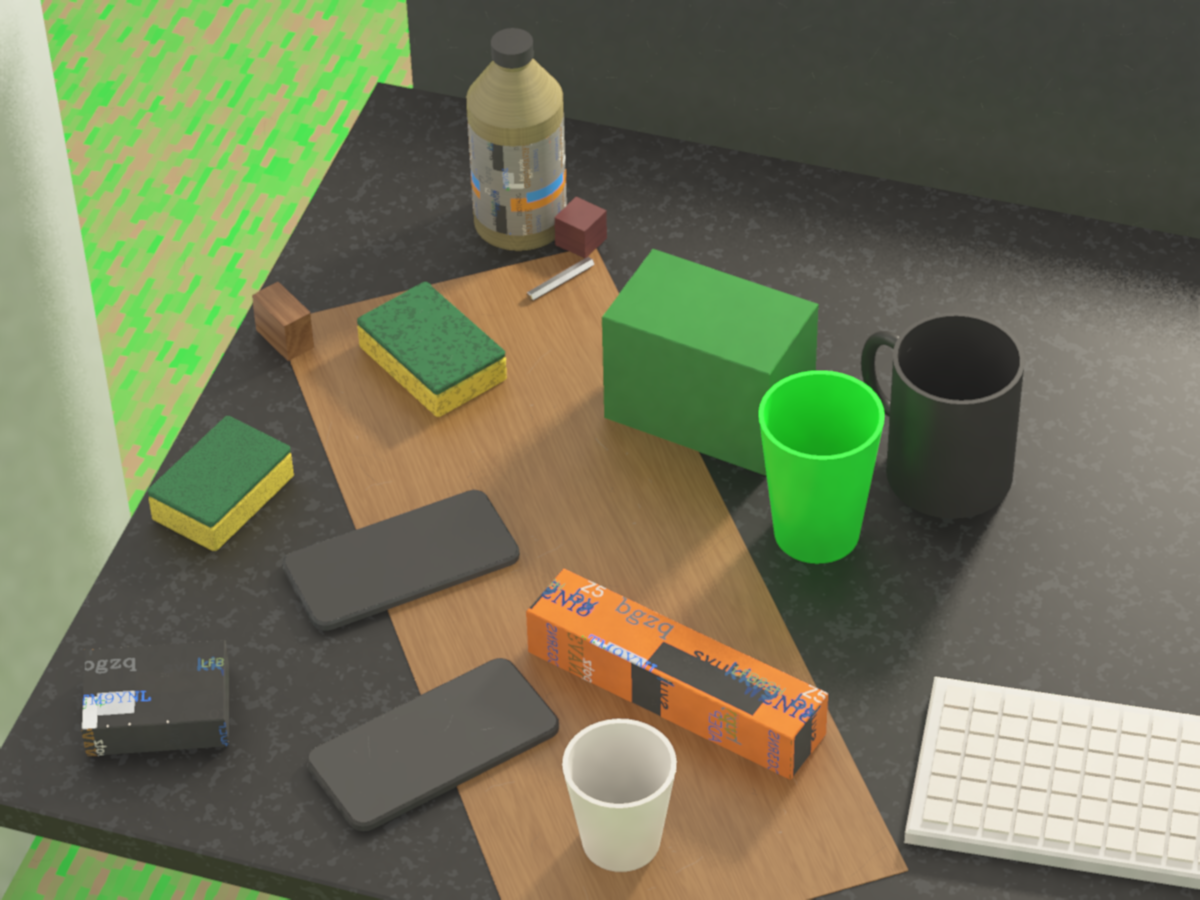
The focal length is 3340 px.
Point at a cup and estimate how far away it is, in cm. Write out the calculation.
Pixel: (819, 461)
Opposite edges: (821, 371), (821, 562)
Span in the image = 562 − 371 = 191 px
Physical span ≈ 13.1 cm
Depth = focal length × physical span ÷ span in the image = 3340 × 13.1 ÷ 191 = 229.1 cm
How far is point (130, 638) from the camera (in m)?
2.225
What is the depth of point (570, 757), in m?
2.051
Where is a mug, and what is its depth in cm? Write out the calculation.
Pixel: (945, 435)
Opposite edges: (931, 316), (979, 513)
Span in the image = √((979 − 931)² + (513 − 316)²) = 203 px
Physical span ≈ 13.9 cm
Depth = focal length × physical span ÷ span in the image = 3340 × 13.9 ÷ 203 = 228.7 cm
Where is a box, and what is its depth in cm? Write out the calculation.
Pixel: (701, 355)
Opposite edges: (602, 322), (775, 383)
Span in the image = √((775 − 602)² + (383 − 322)²) = 183 px
Physical span ≈ 13.0 cm
Depth = focal length × physical span ÷ span in the image = 3340 × 13.0 ÷ 183 = 237.3 cm
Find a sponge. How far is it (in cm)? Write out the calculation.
Pixel: (220, 482)
Opposite edges: (172, 529), (268, 435)
Span in the image = √((268 − 172)² + (529 − 435)²) = 134 px
Physical span ≈ 9.4 cm
Depth = focal length × physical span ÷ span in the image = 3340 × 9.4 ÷ 134 = 234.3 cm
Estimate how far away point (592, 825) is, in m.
2.045
